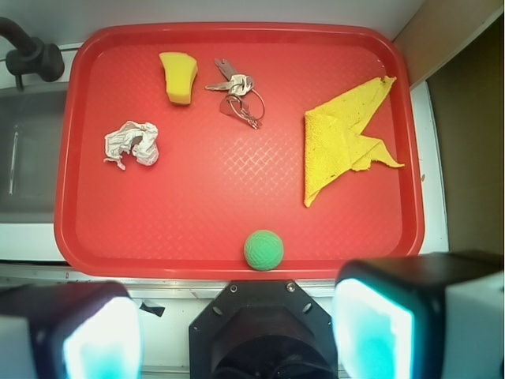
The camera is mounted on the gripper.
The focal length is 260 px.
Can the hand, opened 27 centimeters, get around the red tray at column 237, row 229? Nope.
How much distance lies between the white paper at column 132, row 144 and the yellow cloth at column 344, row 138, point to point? 23.5 centimeters.
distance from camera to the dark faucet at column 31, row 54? 27.3 centimeters.
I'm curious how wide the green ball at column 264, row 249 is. 4.0 centimeters.
